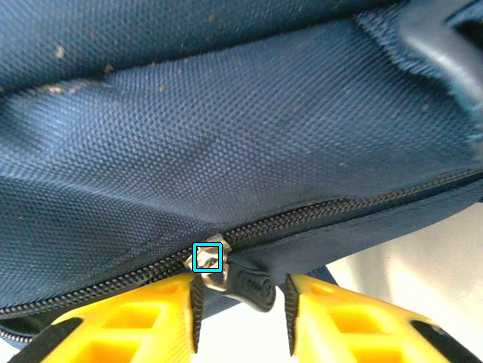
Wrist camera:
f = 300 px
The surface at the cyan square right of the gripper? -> no
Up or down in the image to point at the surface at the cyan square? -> up
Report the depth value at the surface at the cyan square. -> 82 millimetres
